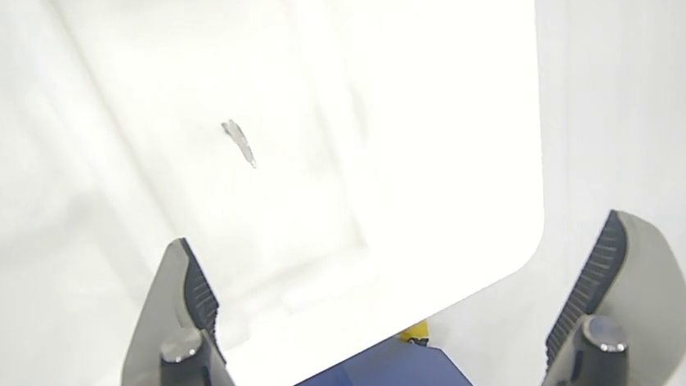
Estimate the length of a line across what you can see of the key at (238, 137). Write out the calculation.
True size: about 3.4 cm
Edge pixels: (226, 121), (255, 160)
Size in pixels = sqrt((255 - 226)^2 + (160 - 121)^2) = 49 px
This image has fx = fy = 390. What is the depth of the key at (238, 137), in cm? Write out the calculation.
Distance from the camera = focal length * true size / size in pixels = 390 * 3.4 / 49 = 27.1 cm
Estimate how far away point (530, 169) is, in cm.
42.4
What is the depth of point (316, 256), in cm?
33.2
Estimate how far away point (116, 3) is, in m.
0.22
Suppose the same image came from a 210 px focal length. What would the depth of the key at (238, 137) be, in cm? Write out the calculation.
Distance from the camera = focal length * true size / size in pixels = 210 * 3.4 / 49 = 14.6 cm
